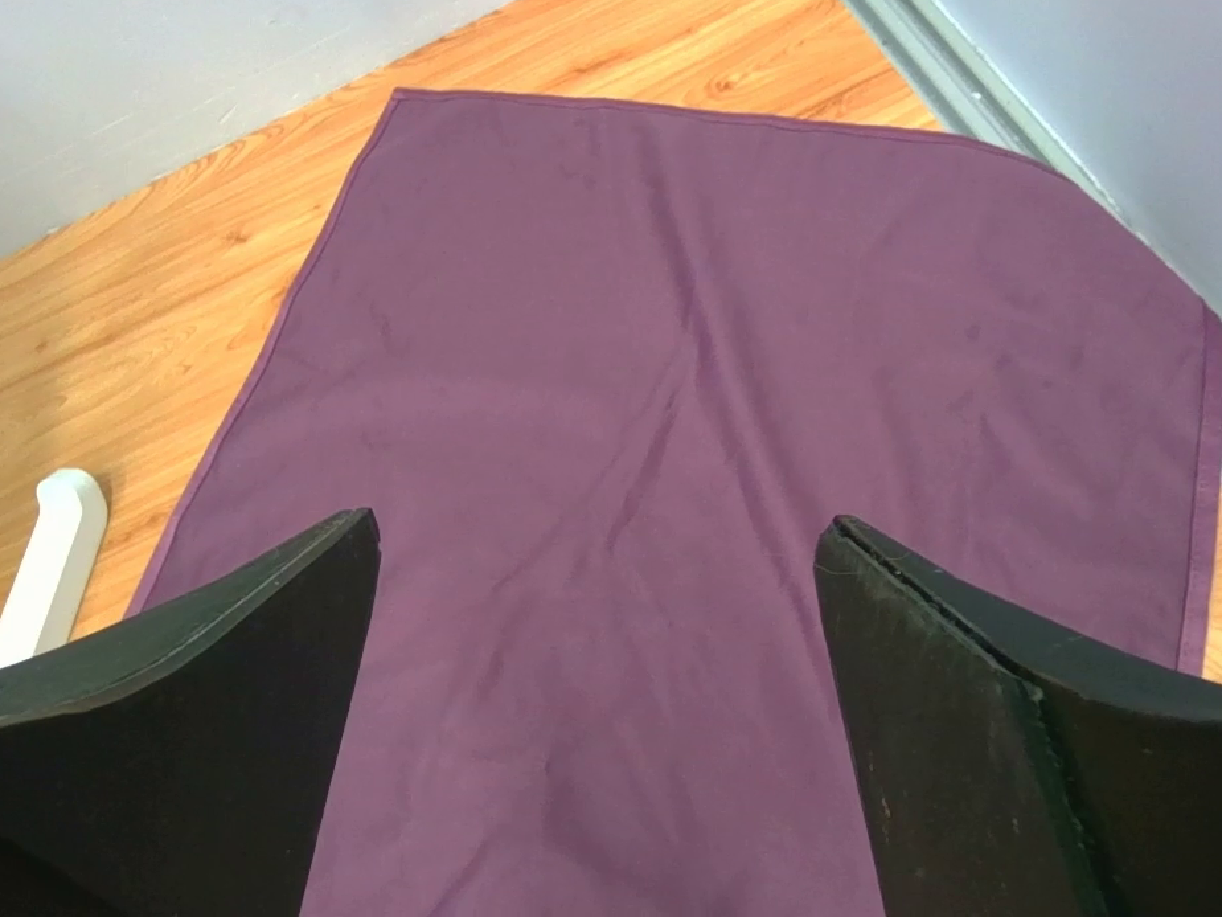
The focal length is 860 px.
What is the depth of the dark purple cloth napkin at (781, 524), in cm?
41.1
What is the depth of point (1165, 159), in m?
0.400
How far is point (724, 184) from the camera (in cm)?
46.6
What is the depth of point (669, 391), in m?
0.421
